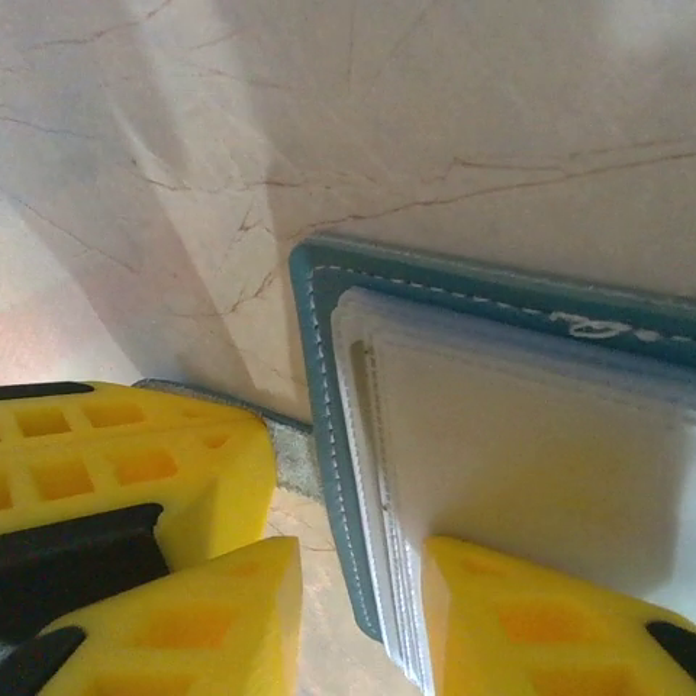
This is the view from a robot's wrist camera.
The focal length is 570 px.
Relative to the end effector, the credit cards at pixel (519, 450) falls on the right.
